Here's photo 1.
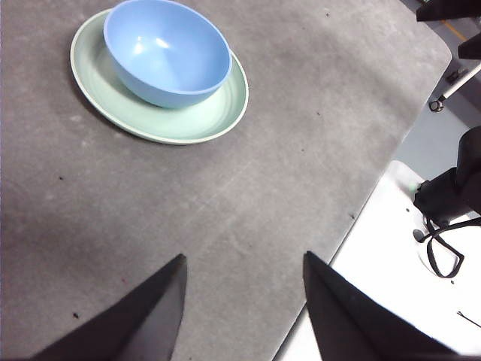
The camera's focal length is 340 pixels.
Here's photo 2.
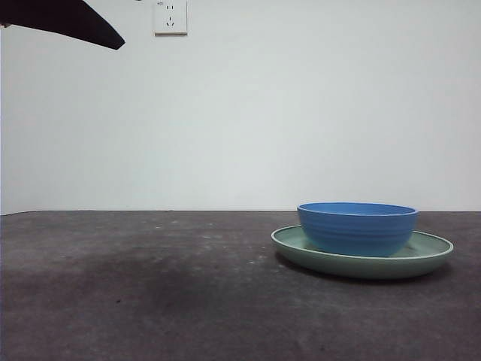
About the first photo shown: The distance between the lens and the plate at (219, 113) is 421 millimetres.
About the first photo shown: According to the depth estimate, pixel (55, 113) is 341 millimetres from the camera.
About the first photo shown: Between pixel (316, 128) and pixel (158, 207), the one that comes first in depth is pixel (158, 207).
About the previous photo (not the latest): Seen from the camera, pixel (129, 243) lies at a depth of 311 millimetres.
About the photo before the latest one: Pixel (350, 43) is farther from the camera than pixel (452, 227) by 174 millimetres.
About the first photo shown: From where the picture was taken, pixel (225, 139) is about 413 millimetres away.
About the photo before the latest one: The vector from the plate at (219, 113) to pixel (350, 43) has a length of 353 millimetres.
